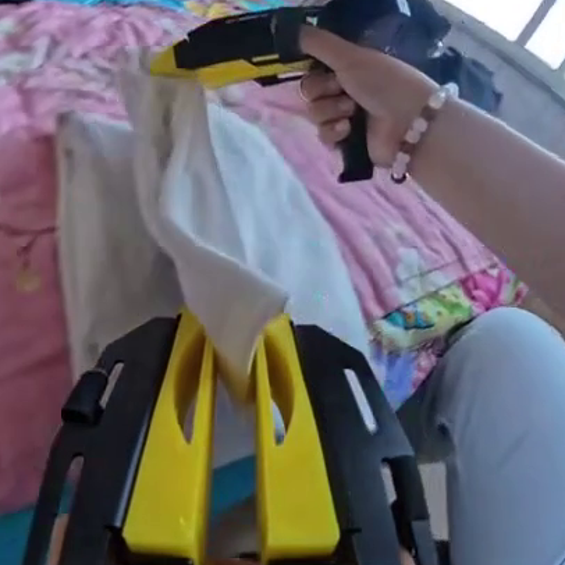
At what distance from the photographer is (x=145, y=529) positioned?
0.189 ft

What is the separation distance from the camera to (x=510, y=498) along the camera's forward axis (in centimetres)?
36.2

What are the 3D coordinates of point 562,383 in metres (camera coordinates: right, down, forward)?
(0.368, 0.124, 0.433)

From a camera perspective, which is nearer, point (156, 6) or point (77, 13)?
point (77, 13)

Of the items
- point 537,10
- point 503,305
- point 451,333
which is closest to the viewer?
point 451,333

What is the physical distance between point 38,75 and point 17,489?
606 millimetres

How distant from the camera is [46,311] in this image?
287 millimetres

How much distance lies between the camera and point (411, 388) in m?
0.547

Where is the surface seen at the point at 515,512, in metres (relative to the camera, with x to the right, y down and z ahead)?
(0.260, 0.243, 0.345)

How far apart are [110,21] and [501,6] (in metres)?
2.322

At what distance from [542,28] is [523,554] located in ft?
8.565

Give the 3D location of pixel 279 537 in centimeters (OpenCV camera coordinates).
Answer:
(0.0, 4.4, 5.9)

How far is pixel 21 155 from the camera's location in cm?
37.9

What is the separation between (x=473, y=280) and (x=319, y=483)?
2.383ft

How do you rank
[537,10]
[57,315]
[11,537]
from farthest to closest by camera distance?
[537,10] > [57,315] > [11,537]

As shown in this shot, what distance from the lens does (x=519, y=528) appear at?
0.329m

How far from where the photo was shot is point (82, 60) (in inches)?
23.54

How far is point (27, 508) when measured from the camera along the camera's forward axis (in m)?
0.207

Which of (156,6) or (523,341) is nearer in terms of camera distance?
(523,341)

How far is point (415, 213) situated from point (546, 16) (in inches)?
84.55

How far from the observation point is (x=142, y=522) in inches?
2.31

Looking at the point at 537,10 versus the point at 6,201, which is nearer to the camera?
the point at 6,201

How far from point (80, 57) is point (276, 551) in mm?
802
